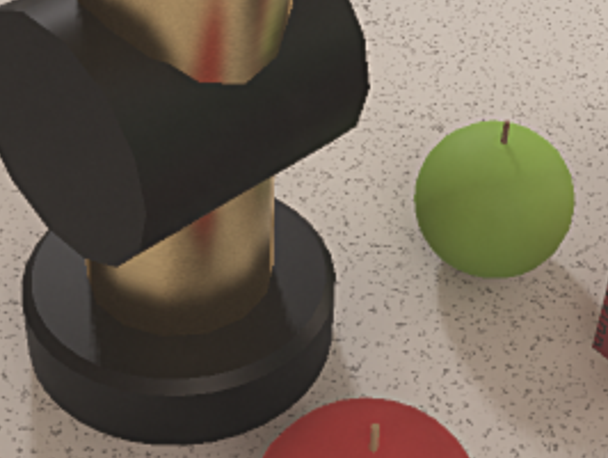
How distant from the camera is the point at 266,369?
0.483m

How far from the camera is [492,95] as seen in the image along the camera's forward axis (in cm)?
66.1

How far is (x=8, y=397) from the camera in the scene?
0.513 m

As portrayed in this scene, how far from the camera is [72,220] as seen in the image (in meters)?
0.449

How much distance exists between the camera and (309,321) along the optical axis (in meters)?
0.497

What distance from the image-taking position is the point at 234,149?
42.5 cm

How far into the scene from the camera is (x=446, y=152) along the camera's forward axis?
541mm

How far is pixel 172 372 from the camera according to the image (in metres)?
0.478
